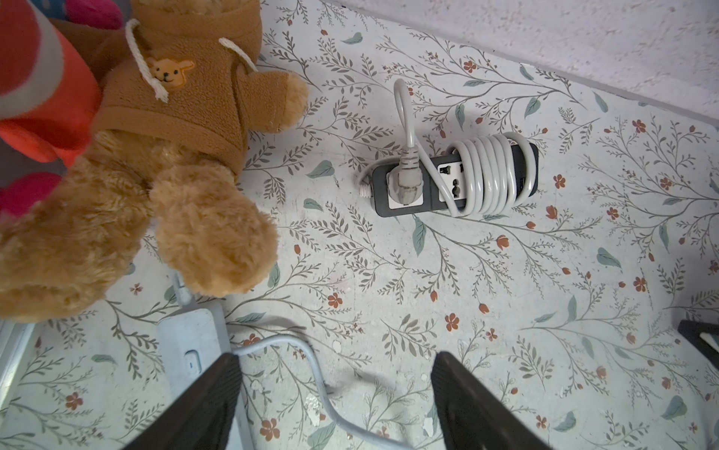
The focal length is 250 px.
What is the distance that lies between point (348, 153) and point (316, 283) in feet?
0.446

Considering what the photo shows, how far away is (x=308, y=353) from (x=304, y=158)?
0.620 feet

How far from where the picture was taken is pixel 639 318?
272mm

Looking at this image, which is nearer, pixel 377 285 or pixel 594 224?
pixel 377 285

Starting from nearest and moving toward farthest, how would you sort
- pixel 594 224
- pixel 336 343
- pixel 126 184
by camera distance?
pixel 126 184 < pixel 336 343 < pixel 594 224

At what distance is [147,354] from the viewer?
0.237 metres

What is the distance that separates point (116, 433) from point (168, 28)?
0.327 m

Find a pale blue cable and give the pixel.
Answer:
(311, 362)

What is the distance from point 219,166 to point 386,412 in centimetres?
25.9

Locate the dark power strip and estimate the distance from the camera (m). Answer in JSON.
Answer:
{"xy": [455, 183], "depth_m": 0.232}

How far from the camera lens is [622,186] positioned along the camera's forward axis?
0.296 m

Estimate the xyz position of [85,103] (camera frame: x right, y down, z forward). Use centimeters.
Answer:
(-18.4, -8.1, 18.0)

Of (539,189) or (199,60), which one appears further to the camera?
(539,189)

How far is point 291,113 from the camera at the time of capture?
0.225 metres

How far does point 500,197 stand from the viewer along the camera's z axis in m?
0.217

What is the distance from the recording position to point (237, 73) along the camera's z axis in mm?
217

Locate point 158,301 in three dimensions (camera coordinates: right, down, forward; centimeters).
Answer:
(-17.9, 7.2, 24.5)

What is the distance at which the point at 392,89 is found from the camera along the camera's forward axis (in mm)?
297

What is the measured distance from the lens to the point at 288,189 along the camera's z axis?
0.270m

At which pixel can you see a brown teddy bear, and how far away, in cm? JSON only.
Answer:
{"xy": [155, 156], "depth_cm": 18.2}
